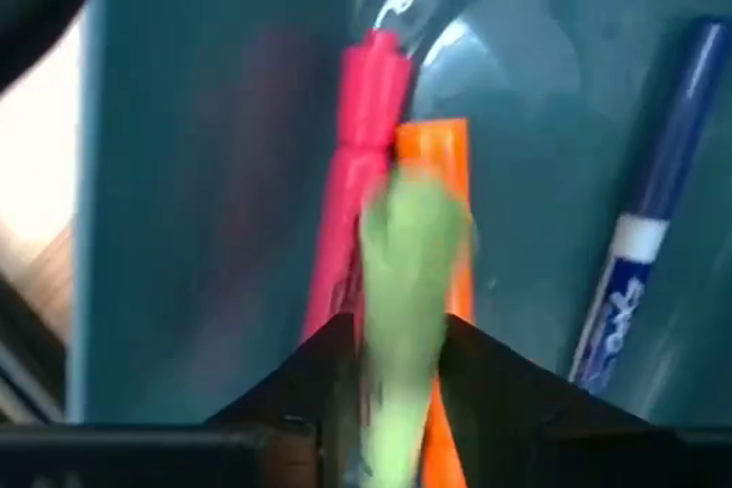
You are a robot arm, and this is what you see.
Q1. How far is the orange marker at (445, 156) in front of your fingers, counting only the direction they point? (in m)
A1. 0.020 m

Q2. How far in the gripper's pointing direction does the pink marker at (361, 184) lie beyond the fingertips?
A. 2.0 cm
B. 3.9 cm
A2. A

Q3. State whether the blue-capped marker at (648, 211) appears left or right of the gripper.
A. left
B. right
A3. B

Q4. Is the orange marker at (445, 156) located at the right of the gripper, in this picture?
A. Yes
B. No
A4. A

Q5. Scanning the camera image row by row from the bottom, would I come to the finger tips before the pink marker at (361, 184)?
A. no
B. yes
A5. B

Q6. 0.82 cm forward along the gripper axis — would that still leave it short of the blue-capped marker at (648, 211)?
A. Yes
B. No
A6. A

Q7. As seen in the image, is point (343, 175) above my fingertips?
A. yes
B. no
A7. A

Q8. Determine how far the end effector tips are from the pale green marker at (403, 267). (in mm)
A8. 23 mm

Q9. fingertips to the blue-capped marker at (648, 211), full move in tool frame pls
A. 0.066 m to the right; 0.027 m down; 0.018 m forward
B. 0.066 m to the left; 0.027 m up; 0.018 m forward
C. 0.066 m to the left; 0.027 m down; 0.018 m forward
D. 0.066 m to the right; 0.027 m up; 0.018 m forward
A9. D

